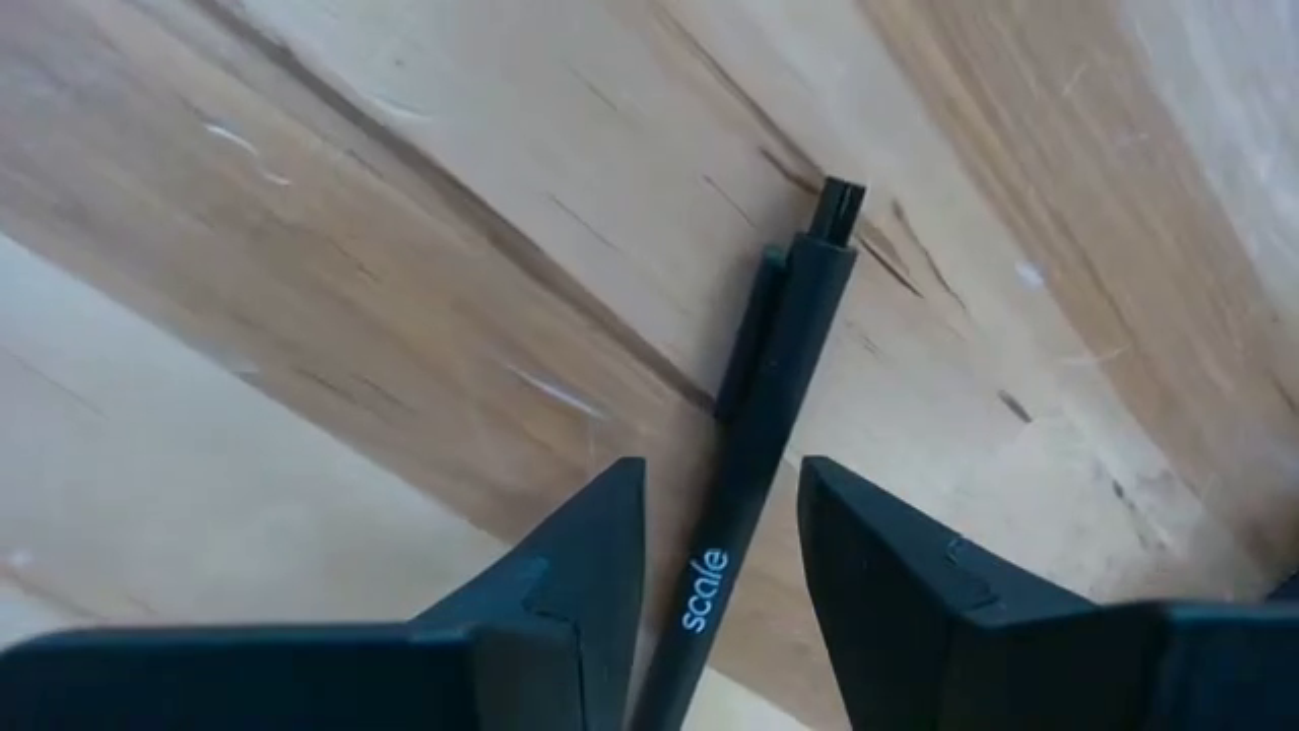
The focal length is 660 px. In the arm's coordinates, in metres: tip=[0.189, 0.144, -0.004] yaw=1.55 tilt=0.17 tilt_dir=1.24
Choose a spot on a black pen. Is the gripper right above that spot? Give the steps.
Black pen: pixel (756, 435)
Spot straight below the gripper: (718, 466)
Gap right in the image ≈ 0.006 m
Gap up in the image ≈ 0.006 m
Image right, in the arm's axes = (cos(yaw), sin(yaw)) = (cos(1.55), sin(1.55)) = (0.021, 1.000)
Image up, in the arm's axes = (-sin(yaw), cos(yaw)) = (-1.000, 0.021)
Move = gap right × image right + gap up × image up = 0.006 × (0.021, 1.000) + 0.006 × (-1.000, 0.021) = (-0.006, 0.006) m
New position = tip + move = (0.189, 0.144) + (-0.006, 0.006) = (0.183, 0.150) m
Length of the move = √((-0.006)² + 0.006²) = 0.008 m
Lined up (within 0.02 m)? 0.008 < 0.02, so yes
